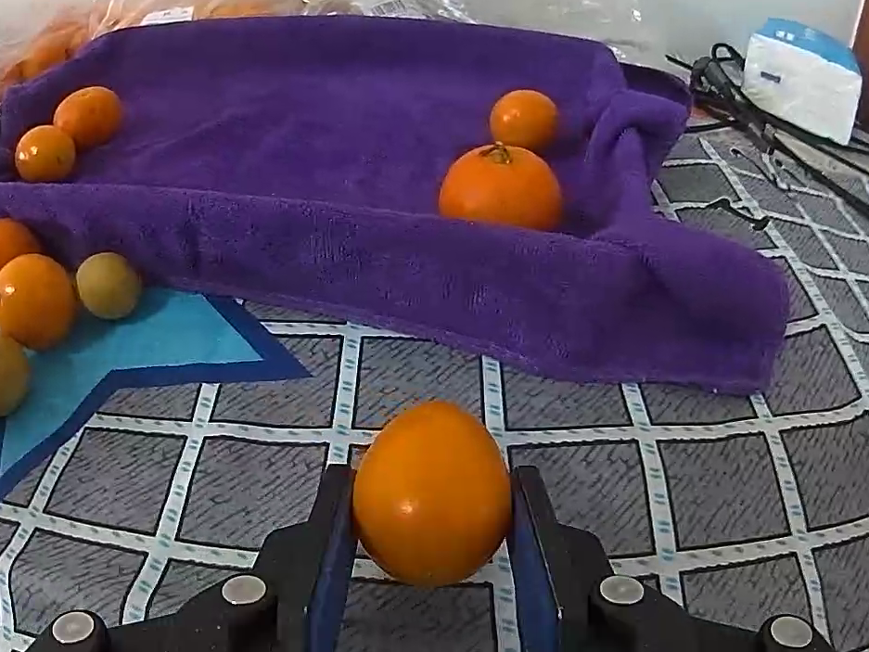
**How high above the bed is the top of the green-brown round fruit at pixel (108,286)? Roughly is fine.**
It reaches 22 mm.

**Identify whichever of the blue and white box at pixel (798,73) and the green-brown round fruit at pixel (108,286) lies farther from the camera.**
That's the blue and white box.

